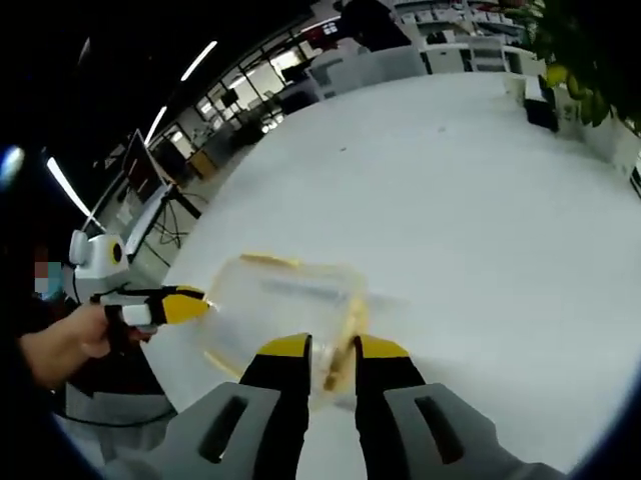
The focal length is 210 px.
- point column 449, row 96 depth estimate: 0.40 m.
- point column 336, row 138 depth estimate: 0.47 m.
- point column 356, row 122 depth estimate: 0.49 m.
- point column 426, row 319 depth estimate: 0.17 m.
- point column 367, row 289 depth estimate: 0.21 m.
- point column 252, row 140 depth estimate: 4.31 m.
